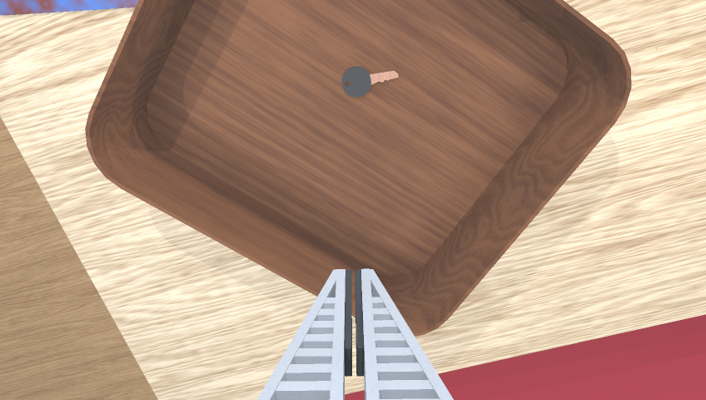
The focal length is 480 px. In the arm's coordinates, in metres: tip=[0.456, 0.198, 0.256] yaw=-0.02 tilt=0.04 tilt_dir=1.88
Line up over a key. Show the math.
Key: pixel (363, 80)
Where the gripper would land: (356, 103)
Gap right in the picture ≈ 0.005 m
Gap up in the picture ≈ 0.017 m
Picture right, in the arm's axes = (cos(yaw), sin(yaw)) = (cos(-0.02), sin(-0.02)) = (1.000, -0.020)
Picture up, in the arm's axes = (-sin(yaw), cos(yaw)) = (0.020, 1.000)
Move = gap right × picture right + gap up × picture up = 0.005 × (1.000, -0.020) + 0.017 × (0.020, 1.000) = (0.005, 0.017) m
Goal = tip + move = (0.456, 0.198) + (0.005, 0.017) = (0.461, 0.215) m
Length of the move = √(0.005² + 0.017²) = 0.018 m
Lined up already (within 0.02 m)? 0.018 < 0.02, so yes
